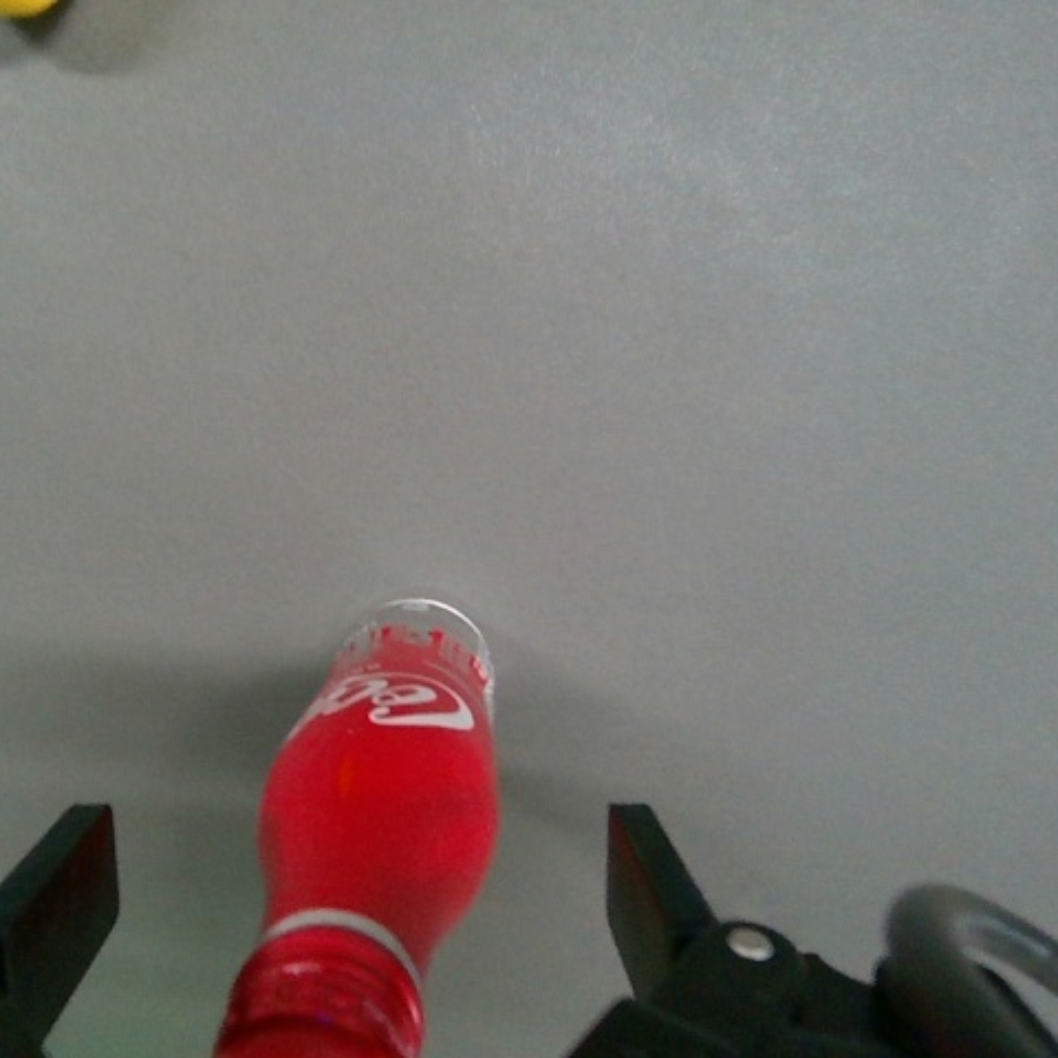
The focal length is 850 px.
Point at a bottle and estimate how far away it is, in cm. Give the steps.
Position in the image: (378, 832)
Edge pixels: (262, 816), (489, 860)
Apparent span = sqrt((489 - 262)^2 + (860 - 816)^2) = 231 px
True span: about 4.2 cm
Depth = focal length * true span / apparent span = 850 * 4.2 / 231 = 15.5 cm
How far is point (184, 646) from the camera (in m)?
0.294
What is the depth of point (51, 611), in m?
0.295
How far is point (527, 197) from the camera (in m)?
0.266
